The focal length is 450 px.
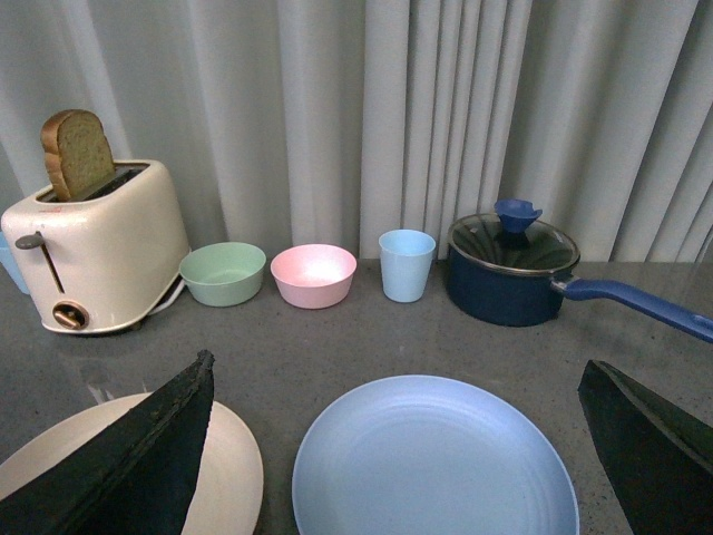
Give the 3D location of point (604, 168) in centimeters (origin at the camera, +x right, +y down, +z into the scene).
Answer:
(36.4, -15.3, 64.8)

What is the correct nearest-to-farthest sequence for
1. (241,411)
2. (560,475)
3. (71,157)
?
(560,475), (241,411), (71,157)

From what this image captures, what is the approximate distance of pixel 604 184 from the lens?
0.657 meters

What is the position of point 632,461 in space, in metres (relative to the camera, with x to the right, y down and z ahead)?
(0.052, 0.036, 0.083)

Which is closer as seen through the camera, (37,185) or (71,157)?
(71,157)

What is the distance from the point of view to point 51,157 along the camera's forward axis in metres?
0.497

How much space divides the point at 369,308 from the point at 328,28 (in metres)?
0.356

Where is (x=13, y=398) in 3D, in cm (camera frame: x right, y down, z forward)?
(-35.4, 12.9, 45.3)

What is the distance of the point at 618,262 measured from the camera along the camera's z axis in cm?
72.3

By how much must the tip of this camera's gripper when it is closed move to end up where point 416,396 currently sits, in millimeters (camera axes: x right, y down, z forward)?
(51, 101, 343)

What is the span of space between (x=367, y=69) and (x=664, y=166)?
448 mm

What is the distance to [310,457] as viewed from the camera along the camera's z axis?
37.5 cm

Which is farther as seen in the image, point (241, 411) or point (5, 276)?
point (5, 276)

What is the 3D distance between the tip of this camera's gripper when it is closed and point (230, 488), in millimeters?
318

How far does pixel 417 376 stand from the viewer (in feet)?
1.471

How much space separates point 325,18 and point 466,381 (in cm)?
45.8

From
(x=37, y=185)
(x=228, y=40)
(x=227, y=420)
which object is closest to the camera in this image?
(x=227, y=420)

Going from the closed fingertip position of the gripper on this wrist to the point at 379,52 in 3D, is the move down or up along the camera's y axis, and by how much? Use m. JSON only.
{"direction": "up", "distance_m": 0.293}

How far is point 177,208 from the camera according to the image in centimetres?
64.1

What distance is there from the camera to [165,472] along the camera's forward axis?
0.079 m

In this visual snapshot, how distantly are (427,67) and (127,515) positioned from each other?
22.86 inches

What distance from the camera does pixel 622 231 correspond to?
0.711 metres

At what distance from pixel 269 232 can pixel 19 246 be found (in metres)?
0.338

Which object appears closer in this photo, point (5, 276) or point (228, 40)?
point (228, 40)

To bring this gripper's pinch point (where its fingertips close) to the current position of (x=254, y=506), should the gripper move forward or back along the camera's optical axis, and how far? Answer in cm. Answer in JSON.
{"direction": "forward", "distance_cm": 23.4}

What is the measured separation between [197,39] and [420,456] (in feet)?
1.749

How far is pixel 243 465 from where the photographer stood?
367 mm
